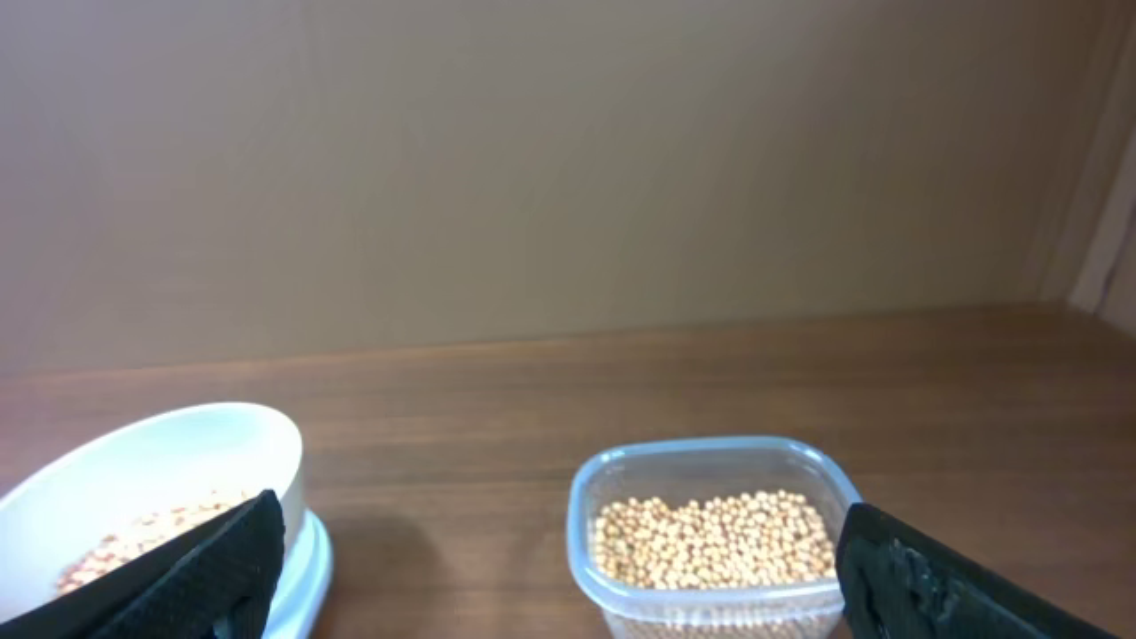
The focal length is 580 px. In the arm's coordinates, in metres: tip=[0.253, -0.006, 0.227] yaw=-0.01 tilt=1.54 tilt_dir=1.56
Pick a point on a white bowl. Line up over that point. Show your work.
White bowl: at (226, 446)
Where the gripper would land: below the image
Gap right in the image ≈ -0.249 m
Gap up in the image ≈ 0.246 m
Image right, in the arm's axes = (cos(yaw), sin(yaw)) = (cos(-0.01), sin(-0.01)) = (1.000, -0.010)
Image up, in the arm's axes = (-sin(yaw), cos(yaw)) = (0.010, 1.000)
Move = gap right × image right + gap up × image up = -0.249 × (1.000, -0.010) + 0.246 × (0.010, 1.000) = (-0.247, 0.248) m
Goal = tip + move = (0.253, -0.006) + (-0.247, 0.248) = (0.006, 0.242) m
Distance to move = √((-0.247)² + 0.248²) = 0.350 m
Lined up already (within 0.02 m)? 0.350 ≥ 0.02, so no
